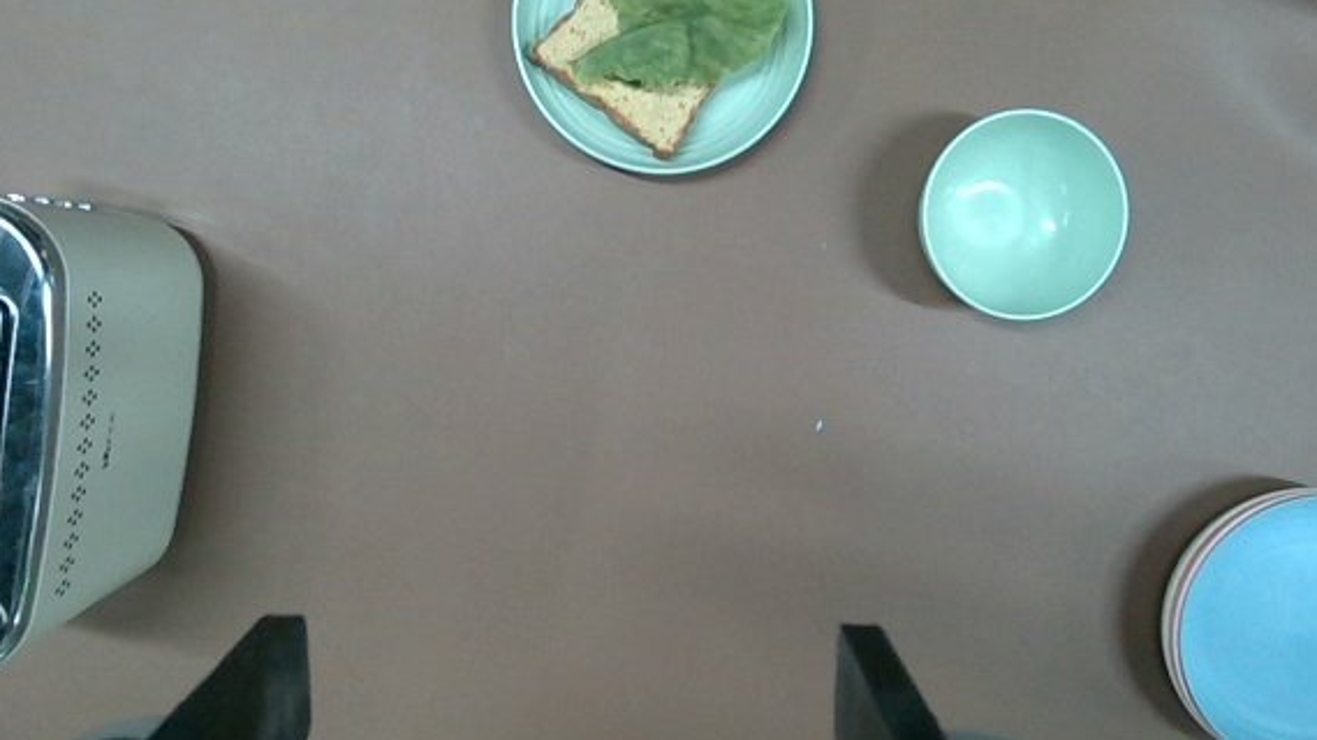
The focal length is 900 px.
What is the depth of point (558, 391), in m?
0.627
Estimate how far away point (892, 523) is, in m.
0.638
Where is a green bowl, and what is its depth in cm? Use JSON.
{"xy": [1026, 190], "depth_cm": 61.0}
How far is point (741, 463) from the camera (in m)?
0.633
